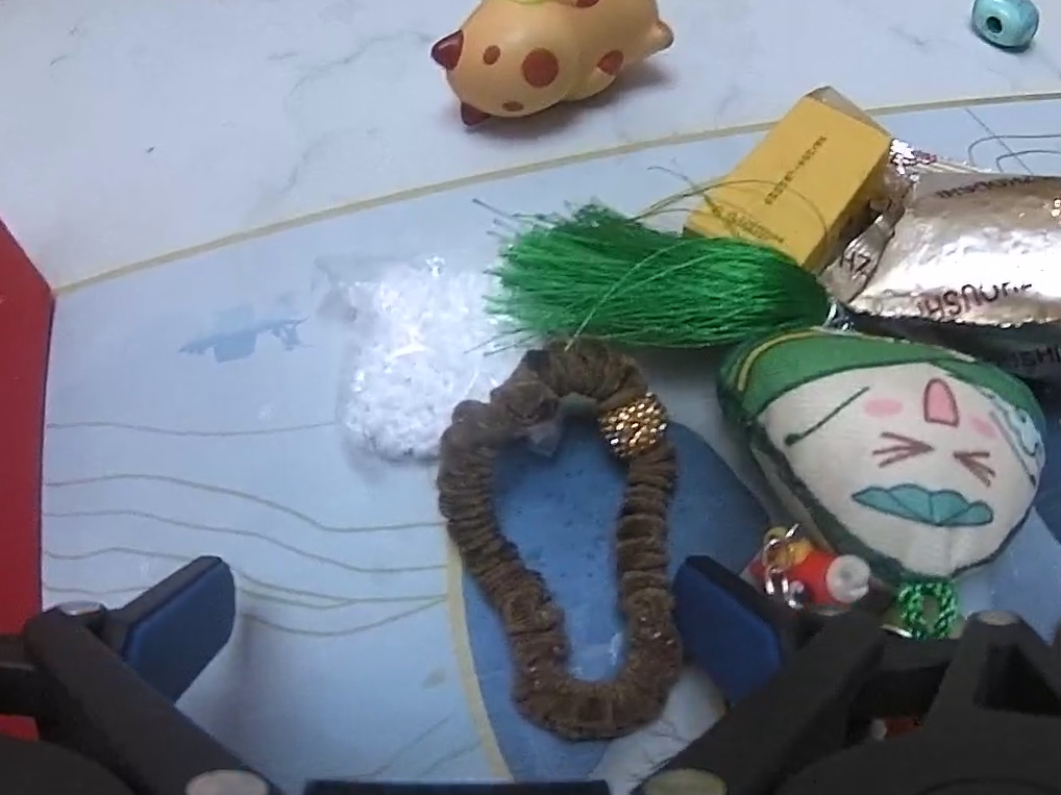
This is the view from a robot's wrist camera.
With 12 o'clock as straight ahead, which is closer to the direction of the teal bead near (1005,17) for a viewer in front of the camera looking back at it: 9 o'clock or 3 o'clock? 9 o'clock
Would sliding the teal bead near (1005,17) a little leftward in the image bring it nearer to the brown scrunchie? yes
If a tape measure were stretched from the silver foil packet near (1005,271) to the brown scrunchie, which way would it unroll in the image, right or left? left
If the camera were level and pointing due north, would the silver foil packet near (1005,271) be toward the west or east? east
